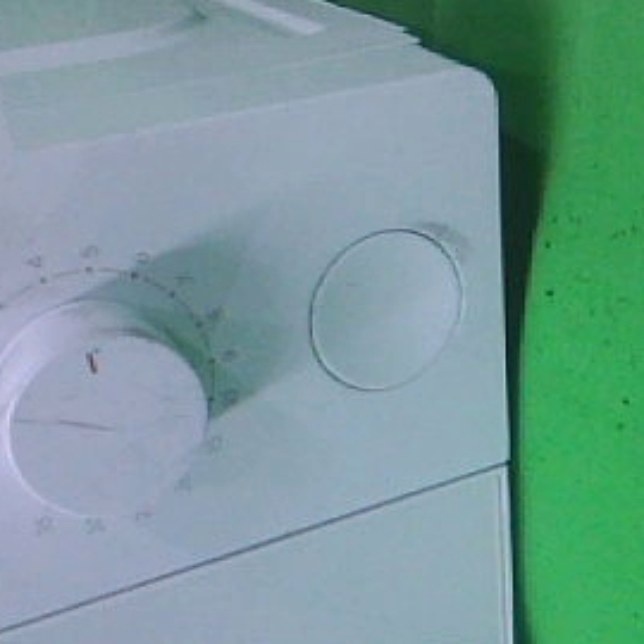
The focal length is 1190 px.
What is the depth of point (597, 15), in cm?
23.3
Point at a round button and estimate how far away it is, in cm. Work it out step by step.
Pixel: (385, 306)
Endpoints: (324, 370), (444, 250)
Size in the image = √((444 - 324)² + (370 - 250)²) = 170 px
Real size ≈ 3.5 cm
Depth = focal length · real size / size in the image = 1190 · 3.5 / 170 = 24.5 cm
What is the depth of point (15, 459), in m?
0.209
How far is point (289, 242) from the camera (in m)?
0.230
